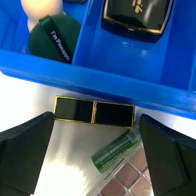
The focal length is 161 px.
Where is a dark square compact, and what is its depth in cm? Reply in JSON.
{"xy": [136, 14], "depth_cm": 15.6}
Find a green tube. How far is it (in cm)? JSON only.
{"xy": [116, 152], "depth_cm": 15.3}
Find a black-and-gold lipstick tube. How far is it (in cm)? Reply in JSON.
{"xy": [94, 112], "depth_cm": 14.9}
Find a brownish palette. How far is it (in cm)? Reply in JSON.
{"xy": [128, 181], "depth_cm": 16.1}
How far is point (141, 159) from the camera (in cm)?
16.3
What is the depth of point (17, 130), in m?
0.098
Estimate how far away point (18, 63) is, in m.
0.094
